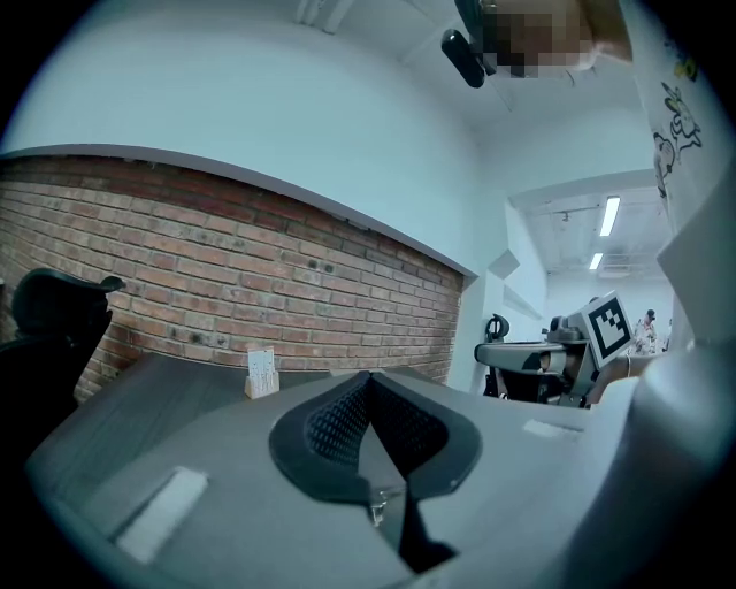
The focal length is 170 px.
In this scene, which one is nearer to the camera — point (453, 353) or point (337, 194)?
point (337, 194)

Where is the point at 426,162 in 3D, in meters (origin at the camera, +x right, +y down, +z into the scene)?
(0.320, -0.742, 0.843)

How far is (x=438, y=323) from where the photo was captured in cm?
110.9

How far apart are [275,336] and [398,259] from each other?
68.7 centimetres

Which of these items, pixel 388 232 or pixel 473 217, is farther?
pixel 473 217

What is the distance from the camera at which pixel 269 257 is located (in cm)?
58.3

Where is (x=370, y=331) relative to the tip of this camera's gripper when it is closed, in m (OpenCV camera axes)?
(-0.006, 0.146, 0.717)

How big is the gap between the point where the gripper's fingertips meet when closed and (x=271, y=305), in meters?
0.61

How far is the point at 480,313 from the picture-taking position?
111.8 cm

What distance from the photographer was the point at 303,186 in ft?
1.67

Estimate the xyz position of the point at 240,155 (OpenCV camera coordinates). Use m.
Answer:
(-0.413, -0.431, 0.390)

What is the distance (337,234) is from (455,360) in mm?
1190

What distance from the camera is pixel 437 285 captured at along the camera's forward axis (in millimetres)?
1094

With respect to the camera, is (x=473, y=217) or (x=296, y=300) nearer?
(x=296, y=300)

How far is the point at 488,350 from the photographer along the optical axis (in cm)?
16.8

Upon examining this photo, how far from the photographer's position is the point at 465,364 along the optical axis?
1.11 meters

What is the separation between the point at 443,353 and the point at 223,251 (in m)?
1.37

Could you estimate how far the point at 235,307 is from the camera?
1.712 feet

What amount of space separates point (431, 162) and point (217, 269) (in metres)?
1.20

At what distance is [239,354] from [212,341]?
0.11m

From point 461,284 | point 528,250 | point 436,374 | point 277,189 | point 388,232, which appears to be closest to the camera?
point 277,189

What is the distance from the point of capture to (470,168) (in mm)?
1160

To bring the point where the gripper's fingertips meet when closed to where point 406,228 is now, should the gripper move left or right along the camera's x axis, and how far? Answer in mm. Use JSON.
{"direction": "right", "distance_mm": 156}

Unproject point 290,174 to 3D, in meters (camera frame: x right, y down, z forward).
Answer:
(-0.266, -0.389, 0.483)

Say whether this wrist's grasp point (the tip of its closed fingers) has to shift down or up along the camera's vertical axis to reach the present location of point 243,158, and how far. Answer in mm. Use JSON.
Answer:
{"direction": "up", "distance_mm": 476}

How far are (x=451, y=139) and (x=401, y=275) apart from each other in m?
1.20

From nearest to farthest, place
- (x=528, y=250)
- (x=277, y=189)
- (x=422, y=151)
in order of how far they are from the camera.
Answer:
(x=277, y=189)
(x=422, y=151)
(x=528, y=250)
